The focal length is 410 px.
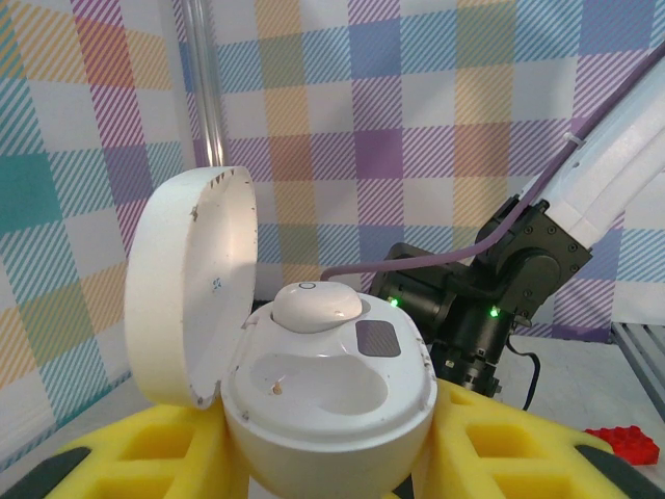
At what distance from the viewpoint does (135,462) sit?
5.7 cm

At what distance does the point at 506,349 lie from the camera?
631mm

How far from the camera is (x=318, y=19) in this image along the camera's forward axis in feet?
2.33

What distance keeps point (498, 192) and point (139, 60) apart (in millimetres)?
638

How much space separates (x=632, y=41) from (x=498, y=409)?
28.76 inches

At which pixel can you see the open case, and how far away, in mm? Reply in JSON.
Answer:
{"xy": [333, 404], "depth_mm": 65}

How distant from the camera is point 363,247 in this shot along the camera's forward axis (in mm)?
808

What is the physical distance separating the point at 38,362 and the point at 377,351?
23.55 inches

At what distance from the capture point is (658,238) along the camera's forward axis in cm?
63.3

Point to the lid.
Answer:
(192,281)

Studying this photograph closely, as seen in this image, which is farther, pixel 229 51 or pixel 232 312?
pixel 229 51

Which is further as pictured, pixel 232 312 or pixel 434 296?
pixel 434 296

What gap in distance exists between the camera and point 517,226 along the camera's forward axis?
315mm

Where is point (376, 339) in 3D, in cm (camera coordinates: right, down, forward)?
(1.0, 1.7, 8.0)

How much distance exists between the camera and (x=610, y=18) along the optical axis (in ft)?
1.90

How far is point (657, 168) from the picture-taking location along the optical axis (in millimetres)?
294

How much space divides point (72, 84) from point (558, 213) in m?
0.61

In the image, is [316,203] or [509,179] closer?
[509,179]

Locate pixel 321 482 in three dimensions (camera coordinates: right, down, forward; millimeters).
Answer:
(-1, 35, 61)
